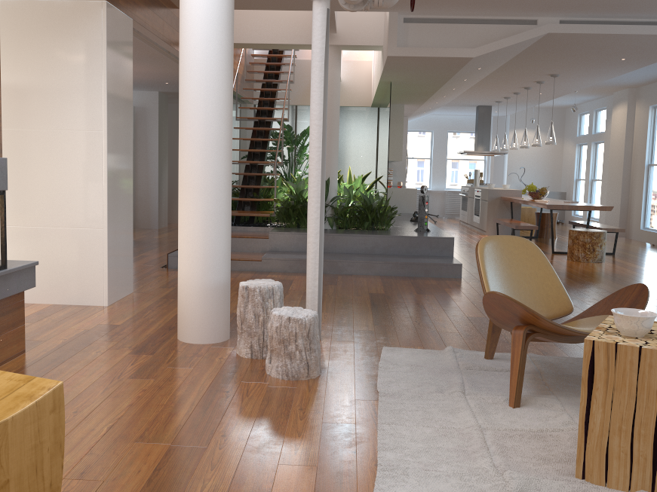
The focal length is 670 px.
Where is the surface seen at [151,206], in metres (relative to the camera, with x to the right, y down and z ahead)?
(-3.06, -0.69, 11.49)

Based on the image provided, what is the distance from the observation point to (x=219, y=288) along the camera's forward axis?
409 centimetres

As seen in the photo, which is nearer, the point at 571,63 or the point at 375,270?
the point at 375,270

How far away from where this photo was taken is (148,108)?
445 inches

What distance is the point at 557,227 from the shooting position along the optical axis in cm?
1456

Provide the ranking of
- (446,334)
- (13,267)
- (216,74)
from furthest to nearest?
(446,334) → (216,74) → (13,267)

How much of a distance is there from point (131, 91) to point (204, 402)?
3.30m

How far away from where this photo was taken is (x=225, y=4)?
3.92 m

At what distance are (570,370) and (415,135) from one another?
44.5ft

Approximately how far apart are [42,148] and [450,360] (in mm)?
3362

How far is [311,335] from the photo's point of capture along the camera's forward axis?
346 centimetres

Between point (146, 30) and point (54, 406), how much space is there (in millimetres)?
4654

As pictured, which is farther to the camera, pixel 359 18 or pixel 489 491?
pixel 359 18

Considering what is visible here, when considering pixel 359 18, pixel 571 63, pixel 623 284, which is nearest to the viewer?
pixel 623 284

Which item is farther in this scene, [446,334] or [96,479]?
[446,334]

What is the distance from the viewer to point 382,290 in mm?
6131

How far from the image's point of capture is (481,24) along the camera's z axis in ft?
22.7

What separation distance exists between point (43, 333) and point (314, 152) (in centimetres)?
206

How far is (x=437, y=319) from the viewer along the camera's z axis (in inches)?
195

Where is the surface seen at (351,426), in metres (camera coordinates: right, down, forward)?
(0.10, 0.76, 2.84)

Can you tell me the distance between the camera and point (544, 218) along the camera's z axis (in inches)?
463

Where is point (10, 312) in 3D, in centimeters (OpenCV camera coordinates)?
(-172, 36, 361)

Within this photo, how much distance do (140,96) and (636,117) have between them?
8743 mm
